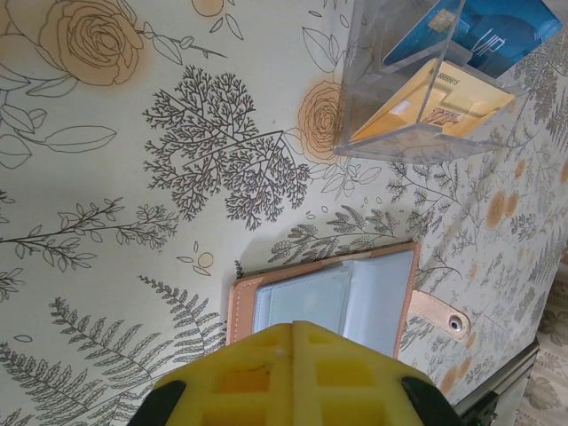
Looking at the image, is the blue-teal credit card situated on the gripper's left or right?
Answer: Right
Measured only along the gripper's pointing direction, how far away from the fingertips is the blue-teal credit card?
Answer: 0.121 meters
